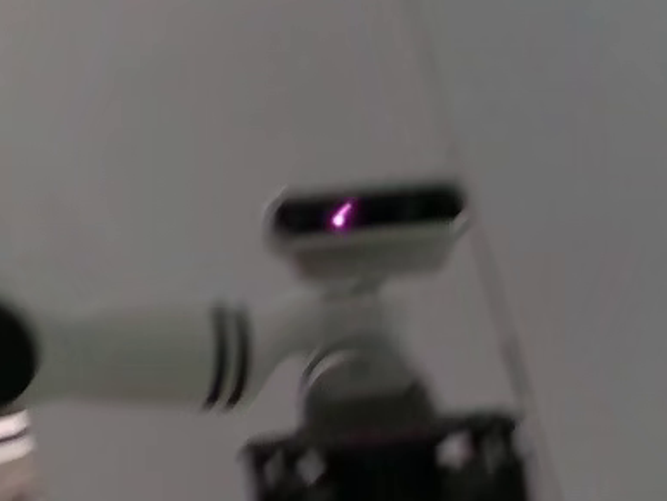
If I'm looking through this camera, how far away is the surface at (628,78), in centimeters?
79.1 centimeters
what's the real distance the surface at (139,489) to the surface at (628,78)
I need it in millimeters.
483 millimeters
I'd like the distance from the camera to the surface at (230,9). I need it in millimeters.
790 millimeters
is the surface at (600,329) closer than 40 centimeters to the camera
No
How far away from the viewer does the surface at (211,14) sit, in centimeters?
79.0 centimeters
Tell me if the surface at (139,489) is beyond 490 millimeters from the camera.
Yes
